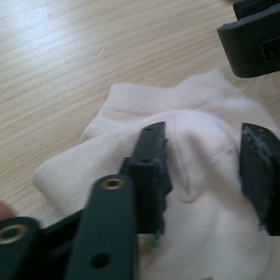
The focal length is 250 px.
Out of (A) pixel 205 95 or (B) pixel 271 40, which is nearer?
(B) pixel 271 40

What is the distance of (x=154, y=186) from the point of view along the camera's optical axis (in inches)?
2.91

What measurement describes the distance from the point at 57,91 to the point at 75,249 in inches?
4.04

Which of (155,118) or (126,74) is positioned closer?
(155,118)

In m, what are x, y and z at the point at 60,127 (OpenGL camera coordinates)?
(-0.038, 0.006, -0.128)

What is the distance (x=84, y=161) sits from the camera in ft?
0.31

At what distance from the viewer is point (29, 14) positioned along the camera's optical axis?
17.4 centimetres

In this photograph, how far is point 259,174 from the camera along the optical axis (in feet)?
0.25

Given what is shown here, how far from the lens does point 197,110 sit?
0.11 meters

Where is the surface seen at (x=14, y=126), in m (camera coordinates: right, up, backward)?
(-0.058, 0.006, -0.128)

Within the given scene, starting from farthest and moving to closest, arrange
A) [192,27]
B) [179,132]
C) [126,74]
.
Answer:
[192,27]
[126,74]
[179,132]

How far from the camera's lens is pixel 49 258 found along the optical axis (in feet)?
0.21

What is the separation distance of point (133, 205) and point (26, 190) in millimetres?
66

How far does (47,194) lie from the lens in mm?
91

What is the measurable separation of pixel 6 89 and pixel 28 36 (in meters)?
0.04

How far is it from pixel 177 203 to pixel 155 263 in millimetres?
21

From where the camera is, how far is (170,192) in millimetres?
91
